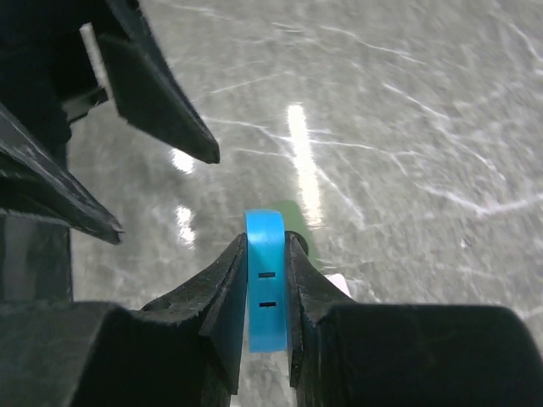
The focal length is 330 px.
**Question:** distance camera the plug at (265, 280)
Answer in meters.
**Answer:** Looks like 0.139 m.

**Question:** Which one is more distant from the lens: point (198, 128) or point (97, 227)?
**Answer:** Looks like point (198, 128).

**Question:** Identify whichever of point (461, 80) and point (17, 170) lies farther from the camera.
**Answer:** The more distant is point (461, 80).

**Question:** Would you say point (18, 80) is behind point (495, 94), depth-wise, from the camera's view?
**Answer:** No.

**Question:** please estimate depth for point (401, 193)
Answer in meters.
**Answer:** Depth: 0.360 m.

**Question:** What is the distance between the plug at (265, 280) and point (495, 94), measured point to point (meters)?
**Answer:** Close to 0.383 m.

